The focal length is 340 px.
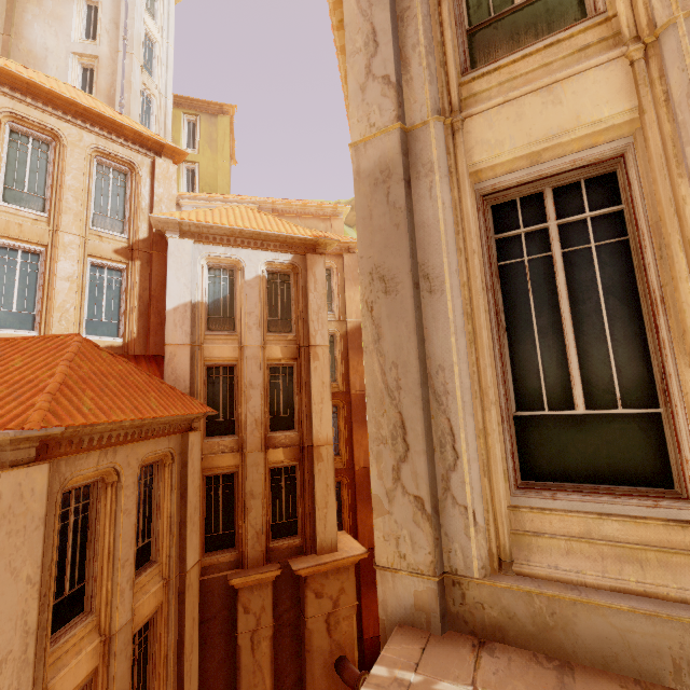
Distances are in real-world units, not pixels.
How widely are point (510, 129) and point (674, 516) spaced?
3.18 m

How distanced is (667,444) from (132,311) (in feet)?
46.2

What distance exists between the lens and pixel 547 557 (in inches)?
101

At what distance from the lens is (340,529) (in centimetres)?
1747

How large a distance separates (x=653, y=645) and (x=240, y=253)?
1386 cm

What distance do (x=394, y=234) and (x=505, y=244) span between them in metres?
1.04

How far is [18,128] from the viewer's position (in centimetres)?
1088

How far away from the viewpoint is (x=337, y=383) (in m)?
18.4

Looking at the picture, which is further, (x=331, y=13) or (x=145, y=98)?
(x=145, y=98)

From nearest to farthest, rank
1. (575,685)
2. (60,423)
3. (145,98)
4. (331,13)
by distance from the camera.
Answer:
1. (575,685)
2. (60,423)
3. (331,13)
4. (145,98)

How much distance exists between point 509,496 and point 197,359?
11548 mm

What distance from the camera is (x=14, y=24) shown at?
17203mm

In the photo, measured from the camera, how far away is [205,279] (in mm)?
13031

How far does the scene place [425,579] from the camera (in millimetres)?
2660

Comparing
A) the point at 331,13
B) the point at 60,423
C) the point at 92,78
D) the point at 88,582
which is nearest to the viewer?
the point at 60,423

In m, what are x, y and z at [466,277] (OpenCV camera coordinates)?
(1.05, -0.58, 2.98)

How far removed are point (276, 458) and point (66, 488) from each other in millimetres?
6995

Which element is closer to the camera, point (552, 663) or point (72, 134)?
point (552, 663)

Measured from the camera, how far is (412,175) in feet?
10.5

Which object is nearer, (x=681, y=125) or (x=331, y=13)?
(x=681, y=125)

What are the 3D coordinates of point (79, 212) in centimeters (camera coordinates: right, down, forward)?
(-885, -440, 1148)

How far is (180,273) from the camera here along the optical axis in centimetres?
1228

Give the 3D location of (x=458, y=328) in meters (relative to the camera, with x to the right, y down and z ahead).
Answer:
(0.94, -0.14, 2.86)
